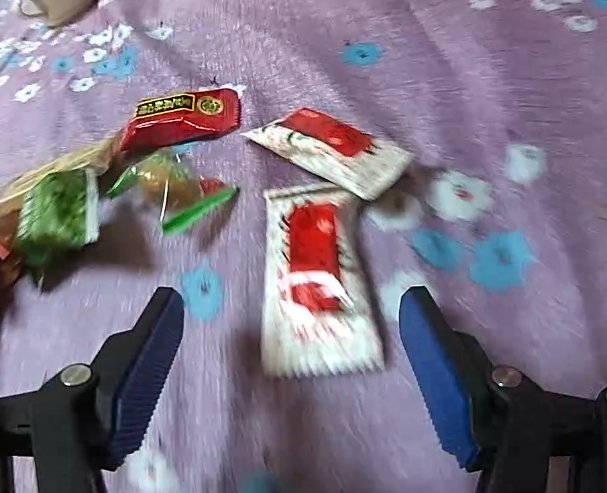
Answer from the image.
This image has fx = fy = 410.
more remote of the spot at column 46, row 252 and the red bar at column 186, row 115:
red bar at column 186, row 115
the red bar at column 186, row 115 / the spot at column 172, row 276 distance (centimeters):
8.1
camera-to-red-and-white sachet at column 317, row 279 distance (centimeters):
13.9
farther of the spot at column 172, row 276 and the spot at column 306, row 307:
spot at column 172, row 276
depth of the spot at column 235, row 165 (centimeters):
18.0
